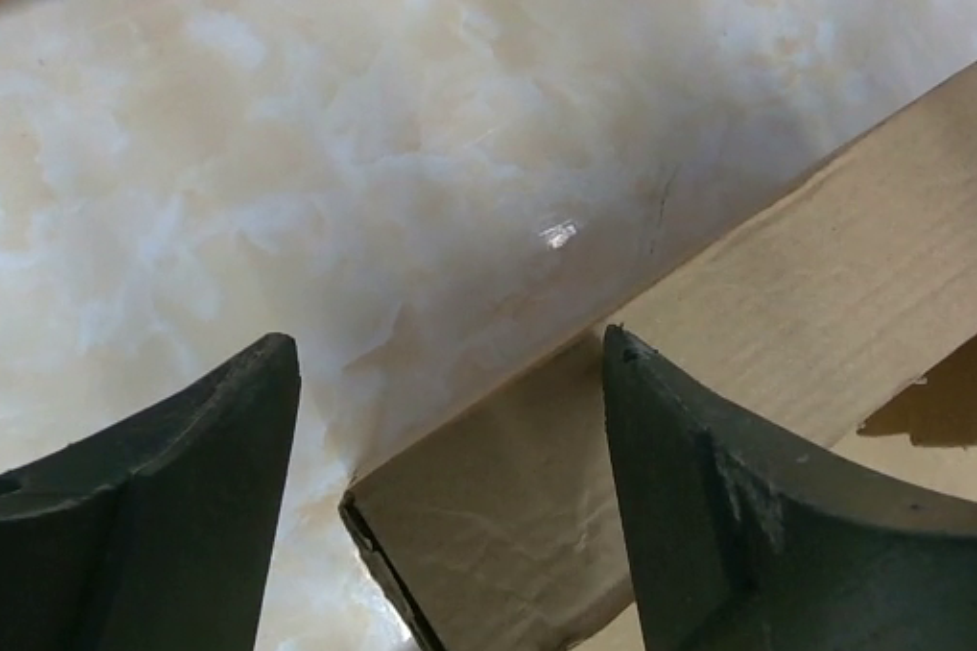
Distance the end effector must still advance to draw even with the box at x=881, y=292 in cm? 1.5 centimetres
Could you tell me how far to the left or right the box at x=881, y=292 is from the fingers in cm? right 9.3 centimetres
